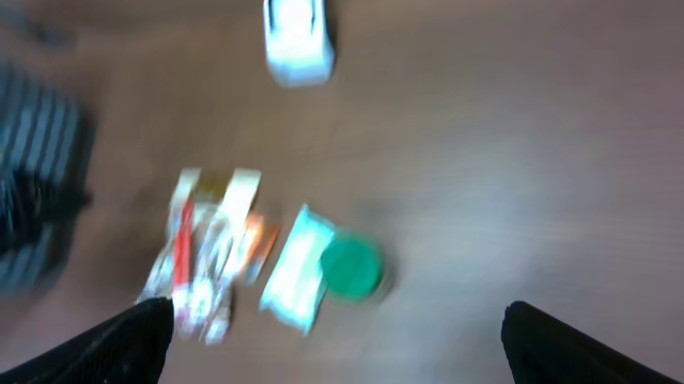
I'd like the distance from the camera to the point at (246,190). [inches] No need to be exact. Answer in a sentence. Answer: Relative to the camera, the point at (246,190) sits at a depth of 20in.
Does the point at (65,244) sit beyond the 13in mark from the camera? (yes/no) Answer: yes
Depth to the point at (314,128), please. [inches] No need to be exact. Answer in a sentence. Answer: The point at (314,128) appears at a camera distance of 20in.
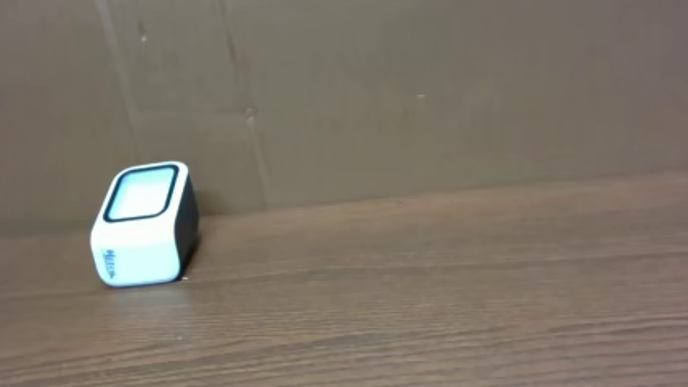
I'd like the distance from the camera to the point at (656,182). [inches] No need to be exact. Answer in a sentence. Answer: Relative to the camera, the point at (656,182) sits at a depth of 23in.
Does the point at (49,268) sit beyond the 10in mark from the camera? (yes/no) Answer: yes
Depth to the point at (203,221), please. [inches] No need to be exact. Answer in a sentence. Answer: The point at (203,221) appears at a camera distance of 25in.
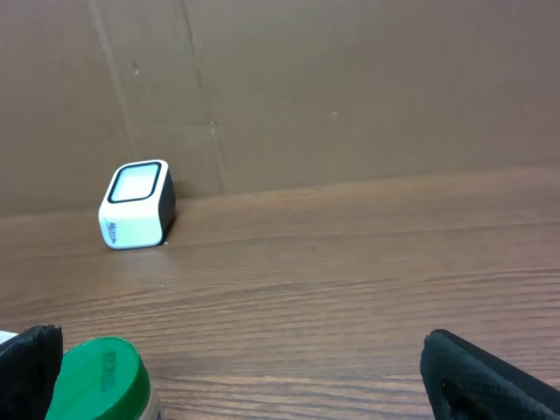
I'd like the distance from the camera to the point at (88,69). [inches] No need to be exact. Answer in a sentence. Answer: Relative to the camera, the point at (88,69) sits at a depth of 23in.
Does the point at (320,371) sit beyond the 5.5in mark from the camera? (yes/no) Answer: yes
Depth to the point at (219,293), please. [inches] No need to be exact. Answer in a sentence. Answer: The point at (219,293) appears at a camera distance of 16in.
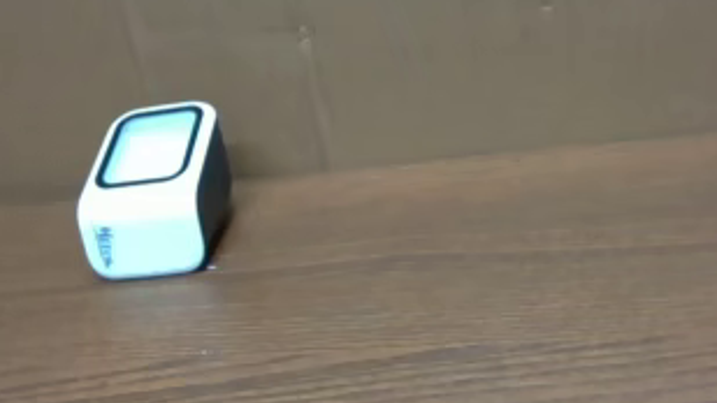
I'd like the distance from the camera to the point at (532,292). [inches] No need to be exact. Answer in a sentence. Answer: Relative to the camera, the point at (532,292) sits at a depth of 17in.
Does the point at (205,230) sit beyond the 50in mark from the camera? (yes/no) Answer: no
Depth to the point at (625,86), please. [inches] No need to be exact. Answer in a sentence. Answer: The point at (625,86) appears at a camera distance of 23in.
